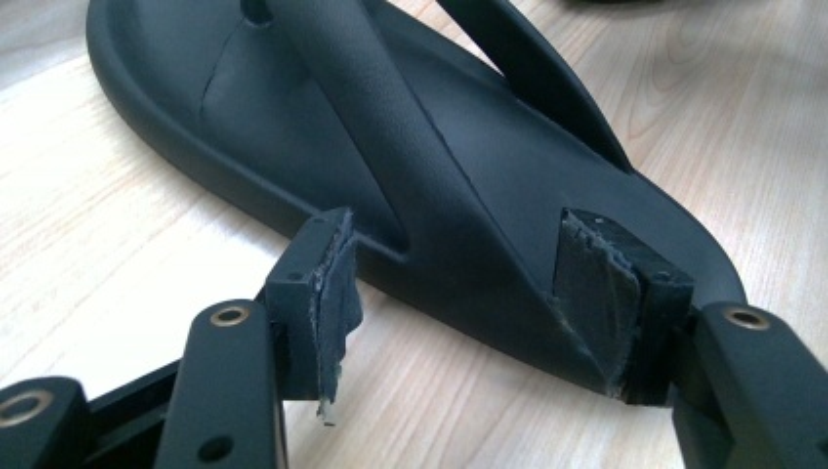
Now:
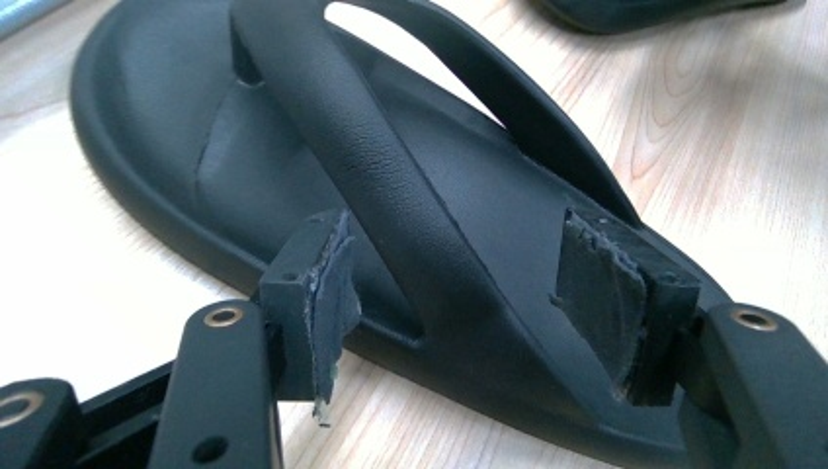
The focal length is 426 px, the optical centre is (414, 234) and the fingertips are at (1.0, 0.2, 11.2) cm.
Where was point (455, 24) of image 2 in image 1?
out of view
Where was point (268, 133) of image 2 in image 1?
[274, 69]
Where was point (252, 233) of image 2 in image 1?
[254, 154]
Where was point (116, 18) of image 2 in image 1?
out of view
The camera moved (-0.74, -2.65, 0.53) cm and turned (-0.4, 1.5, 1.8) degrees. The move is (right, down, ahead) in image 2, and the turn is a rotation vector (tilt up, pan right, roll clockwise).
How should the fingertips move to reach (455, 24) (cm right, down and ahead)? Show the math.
Match in image 1: out of view, so can't triangulate
Estimated depth ~ 14.7 cm
Right of the camera = (x - centre x) * depth / focal length = (455 - 414) * 14.7 / 426 = 1.4 cm
Down from the camera = (y - centre y) * depth / focal length = (24 - 234) * 14.7 / 426 = -7.2 cm
Offset = (right, down, depth) - fingertips = (1.4, -7.2, 14.7) - (1.0, 0.2, 11.2) = (0.4, -7.4, 3.5) cm
Between the fingers? no
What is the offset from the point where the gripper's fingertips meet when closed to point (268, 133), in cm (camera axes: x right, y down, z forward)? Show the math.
Match in image 1: (274, 69)
Lens distortion: small
With the camera's turn undone = (274, 69) rotated by (0.4, -1.5, -1.8) degrees = (256, 69)
Shift in y = 69 - 133 = -64 px
Pixels from centre = 69 - 234 = -165 px
Depth = (focal length * move down - pixels from centre * move ahead) / shift = (426 * (-2.65) - (-165) * 0.53) / (-64) = (-1128.9 - (-87.45)) / (-64) = -1041.45 / (-64) = 16.3 cm
Right of the camera = (x - centre x) * depth / focal length = (268 - 414) * 16.3 / 426 = -5.6 cm
Down from the camera = (y - centre y) * depth / focal length = (133 - 234) * 16.3 / 426 = -3.9 cm
Offset = (right, down, depth) - fingertips = (-5.6, -3.9, 16.3) - (1.0, 0.2, 11.2) = (-6.6, -4.1, 5.1) cm
Between the fingers? no
